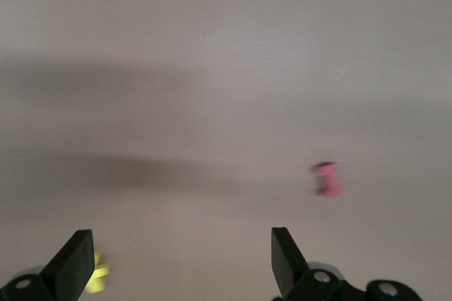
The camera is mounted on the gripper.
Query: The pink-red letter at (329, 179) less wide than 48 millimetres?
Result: Yes
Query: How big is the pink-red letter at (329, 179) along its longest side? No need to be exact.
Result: 36 millimetres
